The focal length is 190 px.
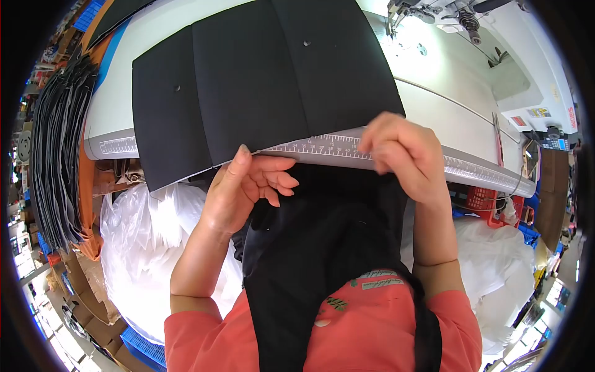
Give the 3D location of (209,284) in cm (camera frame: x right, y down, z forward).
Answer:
(-14.9, 15.4, 26.6)

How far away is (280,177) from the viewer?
224 mm

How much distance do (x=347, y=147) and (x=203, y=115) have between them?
0.172 meters

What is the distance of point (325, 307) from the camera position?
0.197 m

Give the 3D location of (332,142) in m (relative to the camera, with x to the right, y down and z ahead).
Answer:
(0.038, -0.056, 0.205)

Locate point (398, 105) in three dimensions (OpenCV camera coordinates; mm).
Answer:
(120, -104, 187)

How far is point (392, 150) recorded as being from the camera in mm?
136

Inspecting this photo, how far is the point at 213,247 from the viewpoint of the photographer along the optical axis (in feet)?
0.748

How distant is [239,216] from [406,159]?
20.1 centimetres

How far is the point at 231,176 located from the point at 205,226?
0.075 m

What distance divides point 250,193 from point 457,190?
115.9 centimetres

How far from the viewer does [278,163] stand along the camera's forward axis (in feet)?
0.707

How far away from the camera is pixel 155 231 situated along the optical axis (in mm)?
464

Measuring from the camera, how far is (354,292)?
21.1 cm

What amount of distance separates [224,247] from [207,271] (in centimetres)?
4.9

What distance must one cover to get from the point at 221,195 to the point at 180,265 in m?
0.171

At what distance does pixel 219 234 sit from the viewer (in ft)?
0.733

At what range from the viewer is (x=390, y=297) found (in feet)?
0.627
